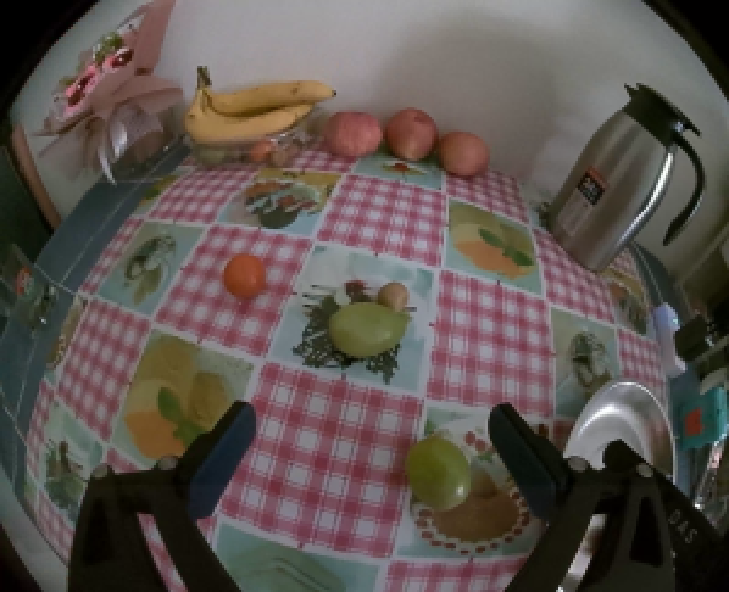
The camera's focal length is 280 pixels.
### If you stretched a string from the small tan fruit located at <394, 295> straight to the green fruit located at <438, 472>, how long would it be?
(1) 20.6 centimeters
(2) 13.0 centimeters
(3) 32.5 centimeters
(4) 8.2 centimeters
2

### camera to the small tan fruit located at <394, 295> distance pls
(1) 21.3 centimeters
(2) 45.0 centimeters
1

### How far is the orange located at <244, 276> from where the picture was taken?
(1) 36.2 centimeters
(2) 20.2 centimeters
2

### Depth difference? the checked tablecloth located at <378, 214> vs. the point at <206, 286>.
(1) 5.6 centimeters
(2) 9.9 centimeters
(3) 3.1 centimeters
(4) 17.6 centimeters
1

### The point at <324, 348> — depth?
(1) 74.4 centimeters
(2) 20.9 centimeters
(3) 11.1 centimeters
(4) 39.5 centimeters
2

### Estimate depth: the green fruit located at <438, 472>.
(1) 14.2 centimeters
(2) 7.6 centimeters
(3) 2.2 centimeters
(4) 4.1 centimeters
1

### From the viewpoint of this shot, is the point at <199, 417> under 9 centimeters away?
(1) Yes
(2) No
2

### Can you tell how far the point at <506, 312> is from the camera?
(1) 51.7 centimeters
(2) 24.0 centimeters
2

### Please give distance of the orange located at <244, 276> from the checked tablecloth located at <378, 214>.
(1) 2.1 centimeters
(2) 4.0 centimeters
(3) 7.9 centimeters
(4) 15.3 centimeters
4

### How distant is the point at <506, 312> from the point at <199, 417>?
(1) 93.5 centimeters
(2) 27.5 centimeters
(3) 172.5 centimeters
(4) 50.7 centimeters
2

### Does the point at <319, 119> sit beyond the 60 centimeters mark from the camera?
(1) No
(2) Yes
1

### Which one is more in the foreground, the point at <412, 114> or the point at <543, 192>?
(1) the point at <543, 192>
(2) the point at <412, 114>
2

